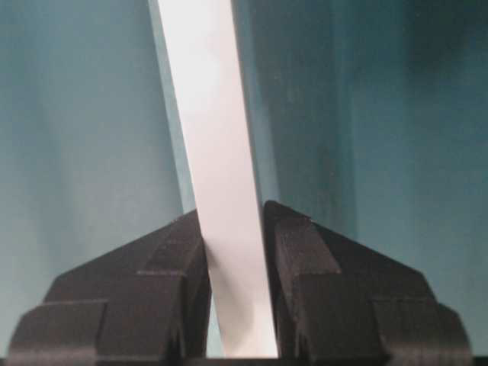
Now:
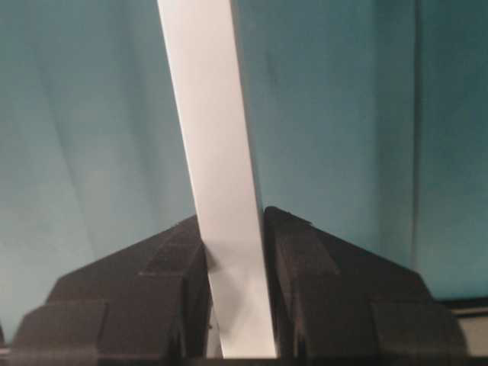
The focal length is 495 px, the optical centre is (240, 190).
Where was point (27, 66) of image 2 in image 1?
out of view
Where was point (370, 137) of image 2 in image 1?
out of view
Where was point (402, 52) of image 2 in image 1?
out of view
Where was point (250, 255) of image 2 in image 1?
moved
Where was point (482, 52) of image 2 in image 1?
out of view
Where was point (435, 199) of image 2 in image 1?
out of view
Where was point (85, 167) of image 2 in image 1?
out of view
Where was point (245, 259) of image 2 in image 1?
moved
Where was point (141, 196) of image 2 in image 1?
out of view
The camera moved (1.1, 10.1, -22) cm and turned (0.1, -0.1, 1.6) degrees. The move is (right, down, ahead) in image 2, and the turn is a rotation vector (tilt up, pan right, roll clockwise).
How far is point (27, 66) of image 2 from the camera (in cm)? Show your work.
In image 1: out of view, so can't triangulate
Estimated depth ~ 44.2 cm
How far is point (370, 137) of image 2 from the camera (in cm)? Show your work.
In image 1: out of view, so can't triangulate
Estimated depth ~ 44.7 cm
